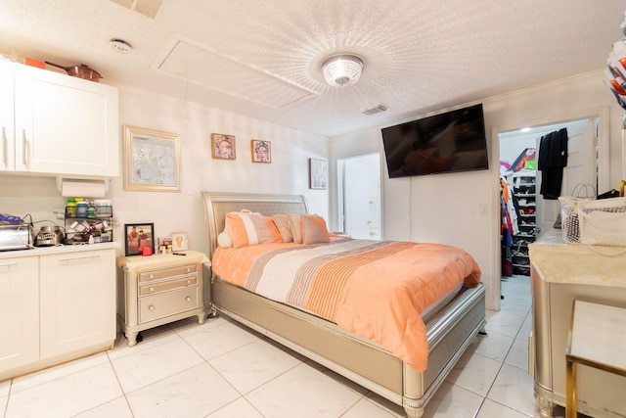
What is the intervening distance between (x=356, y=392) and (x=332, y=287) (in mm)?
746

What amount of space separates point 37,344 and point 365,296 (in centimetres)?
249

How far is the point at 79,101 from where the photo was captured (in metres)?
2.27

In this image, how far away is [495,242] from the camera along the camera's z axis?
3.23 meters

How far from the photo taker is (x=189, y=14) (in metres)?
1.79

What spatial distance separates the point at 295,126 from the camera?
4.36 m

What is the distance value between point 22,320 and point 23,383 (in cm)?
44

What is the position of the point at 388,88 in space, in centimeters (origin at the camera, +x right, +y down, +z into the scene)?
(84, -133, 296)

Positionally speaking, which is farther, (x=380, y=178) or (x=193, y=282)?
(x=380, y=178)

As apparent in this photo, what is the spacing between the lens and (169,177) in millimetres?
3129

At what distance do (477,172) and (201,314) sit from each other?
3.70 meters

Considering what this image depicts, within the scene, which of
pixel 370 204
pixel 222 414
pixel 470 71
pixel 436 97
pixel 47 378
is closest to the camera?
pixel 222 414

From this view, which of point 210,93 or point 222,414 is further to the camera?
point 210,93

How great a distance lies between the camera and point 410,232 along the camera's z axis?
13.1ft

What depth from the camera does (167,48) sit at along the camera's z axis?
2.16 metres

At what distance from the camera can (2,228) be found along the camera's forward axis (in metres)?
1.97

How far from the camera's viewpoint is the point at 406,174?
3.94 meters

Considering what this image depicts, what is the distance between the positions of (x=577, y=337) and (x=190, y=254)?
3043mm

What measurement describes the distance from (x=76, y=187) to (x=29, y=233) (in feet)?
1.63

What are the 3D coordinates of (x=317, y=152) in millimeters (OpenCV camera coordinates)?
(80, -1033, 4871)

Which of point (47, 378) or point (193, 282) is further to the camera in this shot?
point (193, 282)

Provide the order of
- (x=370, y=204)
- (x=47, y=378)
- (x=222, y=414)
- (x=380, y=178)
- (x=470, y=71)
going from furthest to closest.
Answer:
(x=370, y=204) → (x=380, y=178) → (x=470, y=71) → (x=47, y=378) → (x=222, y=414)

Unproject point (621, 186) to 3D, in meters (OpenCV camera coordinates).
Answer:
(2.21, -0.16, 1.91)
